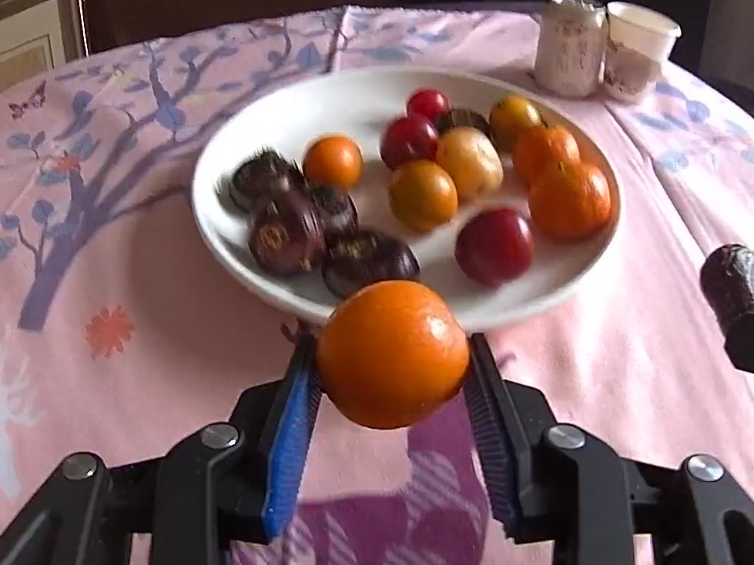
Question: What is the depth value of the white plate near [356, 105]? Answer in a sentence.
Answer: The white plate near [356, 105] has a depth from the camera of 0.360 m.

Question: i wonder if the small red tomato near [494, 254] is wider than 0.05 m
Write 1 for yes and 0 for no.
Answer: 0

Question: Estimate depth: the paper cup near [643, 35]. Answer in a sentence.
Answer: The camera sees the paper cup near [643, 35] at a depth of 0.355 m.

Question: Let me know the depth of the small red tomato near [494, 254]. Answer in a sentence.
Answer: The camera is separated from the small red tomato near [494, 254] by 0.217 m.

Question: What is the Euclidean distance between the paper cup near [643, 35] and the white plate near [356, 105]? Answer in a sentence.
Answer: The straight-line distance between the paper cup near [643, 35] and the white plate near [356, 105] is 0.264 m.

